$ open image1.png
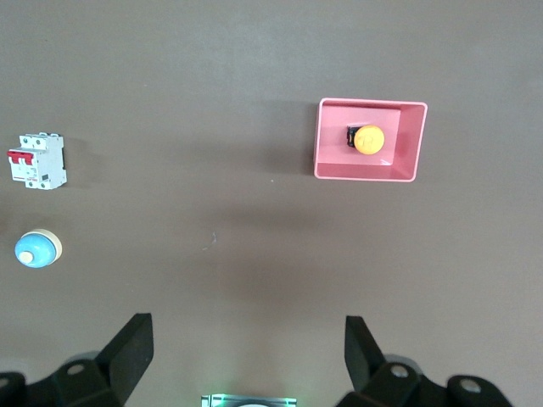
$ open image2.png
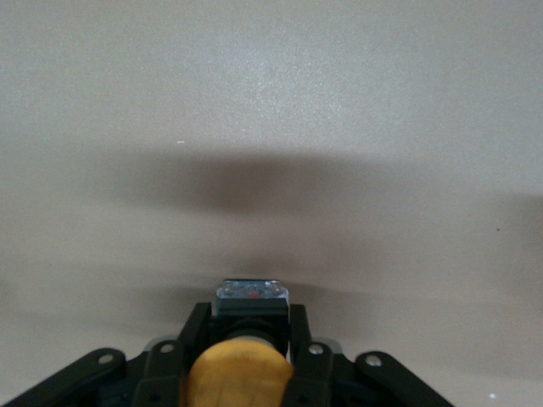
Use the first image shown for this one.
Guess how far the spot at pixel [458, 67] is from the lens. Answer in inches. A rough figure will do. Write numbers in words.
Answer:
Nineteen inches.
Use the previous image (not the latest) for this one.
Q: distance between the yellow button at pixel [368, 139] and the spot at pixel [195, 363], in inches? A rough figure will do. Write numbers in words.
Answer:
Twenty-one inches.
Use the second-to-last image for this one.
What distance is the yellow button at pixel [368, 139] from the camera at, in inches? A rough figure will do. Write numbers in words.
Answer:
Seventeen inches.
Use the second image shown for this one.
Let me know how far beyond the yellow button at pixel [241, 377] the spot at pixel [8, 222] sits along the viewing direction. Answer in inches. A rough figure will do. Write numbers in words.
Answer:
Three inches.
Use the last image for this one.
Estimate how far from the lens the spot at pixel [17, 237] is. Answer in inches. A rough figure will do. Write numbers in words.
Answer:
Seven inches.
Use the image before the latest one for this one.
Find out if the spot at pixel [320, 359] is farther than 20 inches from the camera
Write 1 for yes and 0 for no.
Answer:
1
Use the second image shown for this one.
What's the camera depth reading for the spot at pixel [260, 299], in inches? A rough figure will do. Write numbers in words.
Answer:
Six inches.
